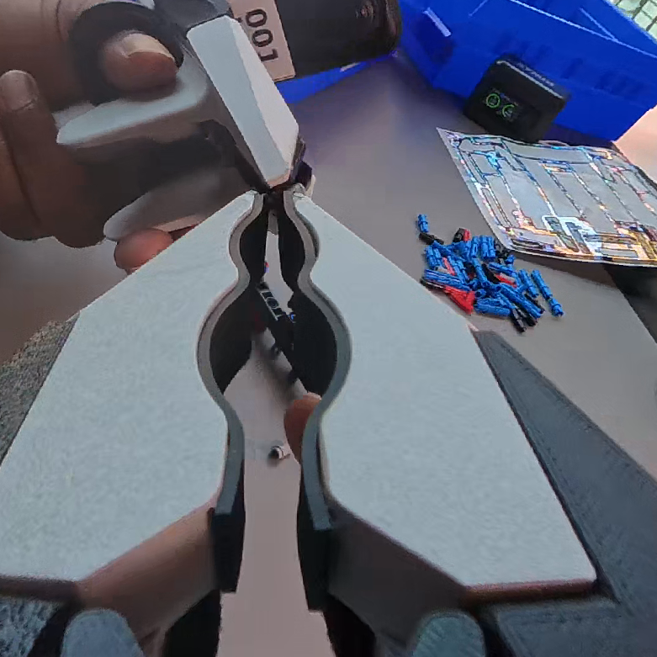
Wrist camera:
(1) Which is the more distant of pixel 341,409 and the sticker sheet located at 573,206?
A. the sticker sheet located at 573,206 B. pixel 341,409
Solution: A
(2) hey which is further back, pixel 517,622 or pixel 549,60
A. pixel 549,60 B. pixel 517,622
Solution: A
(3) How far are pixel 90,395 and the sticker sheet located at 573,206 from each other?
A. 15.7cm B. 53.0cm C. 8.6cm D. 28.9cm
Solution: B
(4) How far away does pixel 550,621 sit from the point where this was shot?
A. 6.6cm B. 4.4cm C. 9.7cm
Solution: A
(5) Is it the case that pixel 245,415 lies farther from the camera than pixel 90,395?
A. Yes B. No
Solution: A
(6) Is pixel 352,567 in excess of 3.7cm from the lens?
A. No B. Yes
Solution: B
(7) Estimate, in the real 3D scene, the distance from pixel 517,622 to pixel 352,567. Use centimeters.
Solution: 1.8cm
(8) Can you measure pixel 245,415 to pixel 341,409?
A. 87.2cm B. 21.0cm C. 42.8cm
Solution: B
